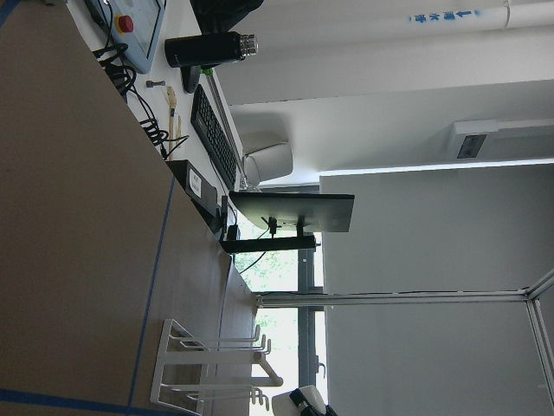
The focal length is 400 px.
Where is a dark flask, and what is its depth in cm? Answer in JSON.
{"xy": [216, 48], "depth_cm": 98.4}
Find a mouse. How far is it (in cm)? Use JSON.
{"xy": [189, 73], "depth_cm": 109.8}
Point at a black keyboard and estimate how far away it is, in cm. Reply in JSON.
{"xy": [204, 121], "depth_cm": 122.3}
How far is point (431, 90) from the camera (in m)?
2.217
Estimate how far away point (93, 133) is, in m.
0.511
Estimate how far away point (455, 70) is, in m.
2.222
